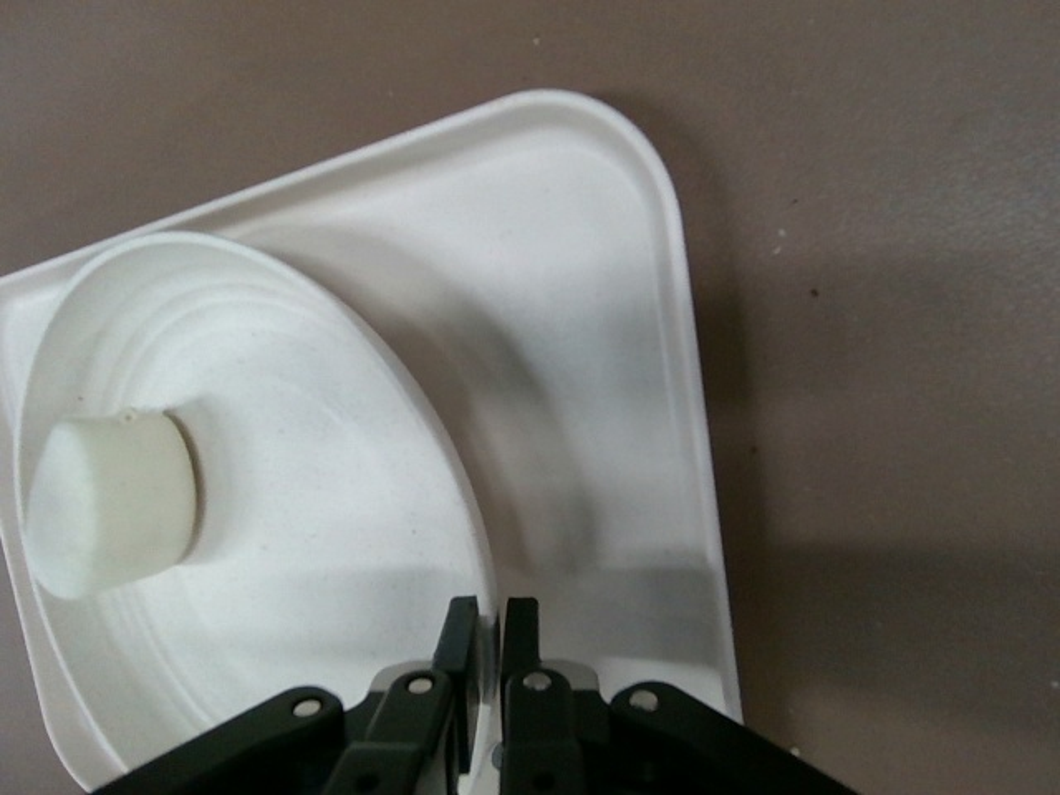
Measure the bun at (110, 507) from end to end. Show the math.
Actual size ≈ 5.6 cm
Opposite edges: (101, 417), (119, 587)
Size in pixels = √((119 - 101)² + (587 - 417)²) = 171 px
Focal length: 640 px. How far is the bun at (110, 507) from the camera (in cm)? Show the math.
Depth = focal length × actual size / size in pixels = 640 × 5.6 / 171 = 21.0 cm
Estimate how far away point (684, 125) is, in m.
0.14
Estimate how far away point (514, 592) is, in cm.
17.7
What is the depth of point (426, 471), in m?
0.18
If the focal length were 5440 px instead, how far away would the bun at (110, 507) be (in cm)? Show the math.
Depth = focal length × actual size / size in pixels = 5440 × 5.6 / 171 = 178.2 cm
